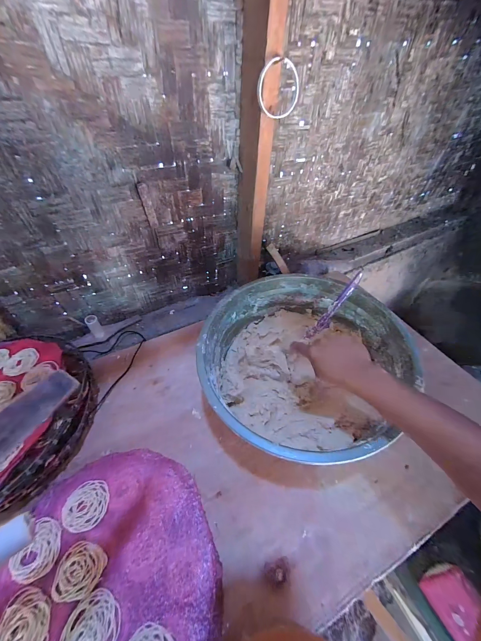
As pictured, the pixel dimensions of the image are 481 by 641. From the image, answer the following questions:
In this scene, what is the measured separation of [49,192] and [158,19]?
0.389 m

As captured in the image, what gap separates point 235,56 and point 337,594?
1.008 meters

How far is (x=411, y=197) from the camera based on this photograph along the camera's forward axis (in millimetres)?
1179

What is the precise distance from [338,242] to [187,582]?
1213mm

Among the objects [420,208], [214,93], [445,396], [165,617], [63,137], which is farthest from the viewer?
[420,208]

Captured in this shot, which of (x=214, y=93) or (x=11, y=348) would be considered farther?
(x=11, y=348)

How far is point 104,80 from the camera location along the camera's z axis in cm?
46.5

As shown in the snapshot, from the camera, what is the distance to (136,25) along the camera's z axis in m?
0.437

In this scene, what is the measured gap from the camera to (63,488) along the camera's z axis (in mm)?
481

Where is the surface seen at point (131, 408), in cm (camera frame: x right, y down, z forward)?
(-25.8, 20.8, 59.6)

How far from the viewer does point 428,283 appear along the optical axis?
171.0 centimetres

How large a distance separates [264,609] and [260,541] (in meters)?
0.078

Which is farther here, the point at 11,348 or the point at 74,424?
the point at 11,348

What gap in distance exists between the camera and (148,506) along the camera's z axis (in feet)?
1.524

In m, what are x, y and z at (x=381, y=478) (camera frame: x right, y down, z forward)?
(0.274, 0.306, 0.488)

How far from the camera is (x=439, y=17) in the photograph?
2.242ft

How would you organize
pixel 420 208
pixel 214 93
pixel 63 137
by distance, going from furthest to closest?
1. pixel 420 208
2. pixel 214 93
3. pixel 63 137

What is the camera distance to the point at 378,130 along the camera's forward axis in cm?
81.6

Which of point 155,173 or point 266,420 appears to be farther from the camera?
point 155,173

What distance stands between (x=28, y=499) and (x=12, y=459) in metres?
0.103

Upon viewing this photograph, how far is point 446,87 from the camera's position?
854mm

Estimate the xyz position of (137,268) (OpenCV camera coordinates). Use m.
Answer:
(-0.319, -0.162, 0.781)

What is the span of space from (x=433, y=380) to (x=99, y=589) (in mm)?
806
